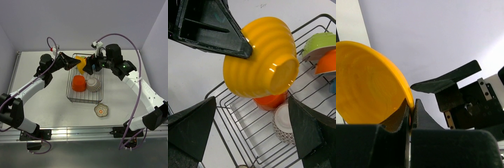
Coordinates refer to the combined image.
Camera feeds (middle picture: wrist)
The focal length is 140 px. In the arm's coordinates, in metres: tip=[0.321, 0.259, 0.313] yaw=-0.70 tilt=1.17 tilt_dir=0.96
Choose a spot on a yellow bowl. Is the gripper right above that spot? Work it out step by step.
Yellow bowl: at (260, 57)
Spot straight below the gripper: (272, 114)
Gap right in the picture: about 0.011 m (measured in the arm's xy plane; from this camera angle, the point appears left of the landing spot)
Gap up in the picture: about 0.049 m
Picture right, in the arm's axes = (cos(yaw), sin(yaw)) = (cos(-0.70), sin(-0.70)) = (0.765, -0.644)
Picture up, in the arm's axes = (-sin(yaw), cos(yaw)) = (0.644, 0.765)
Move = gap right * picture right + gap up * picture up = 0.011 * (0.765, -0.644) + 0.049 * (0.644, 0.765) = (0.040, 0.030) m
Target = tip + move = (0.321, 0.259) + (0.040, 0.030) = (0.361, 0.289) m
Length of the move = sqrt(0.040^2 + 0.030^2) = 0.050 m
Lined up (within 0.02 m)? 0.050 >= 0.02, so no
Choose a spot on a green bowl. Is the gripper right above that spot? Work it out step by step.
Green bowl: at (321, 43)
Spot straight below the gripper: (272, 114)
Gap right in the picture: about 0.134 m
Gap up in the picture: about 0.167 m
Picture right, in the arm's axes = (cos(yaw), sin(yaw)) = (cos(-0.70), sin(-0.70)) = (0.765, -0.644)
Picture up, in the arm's axes = (-sin(yaw), cos(yaw)) = (0.644, 0.765)
Move = gap right * picture right + gap up * picture up = 0.134 * (0.765, -0.644) + 0.167 * (0.644, 0.765) = (0.210, 0.041) m
Target = tip + move = (0.321, 0.259) + (0.210, 0.041) = (0.531, 0.300) m
Length of the move = sqrt(0.210^2 + 0.041^2) = 0.214 m
Lined up (within 0.02 m)? 0.214 >= 0.02, so no
